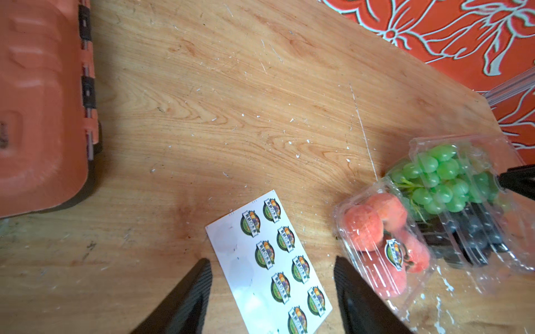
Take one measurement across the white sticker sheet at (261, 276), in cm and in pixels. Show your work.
Physical span ≈ 7.6 cm
Edges: (231, 292), (307, 254)
Span in the image = √((307 − 231)² + (292 − 254)²) = 85 px
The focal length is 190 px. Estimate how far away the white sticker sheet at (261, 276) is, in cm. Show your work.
Depth = focal length × physical span / span in the image = 190 × 7.6 / 85 = 17.0 cm
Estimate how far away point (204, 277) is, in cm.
8.6
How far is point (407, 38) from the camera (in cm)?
47.4
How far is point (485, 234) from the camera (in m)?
0.203
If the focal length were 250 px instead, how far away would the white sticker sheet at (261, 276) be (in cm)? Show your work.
Depth = focal length × physical span / span in the image = 250 × 7.6 / 85 = 22.4 cm
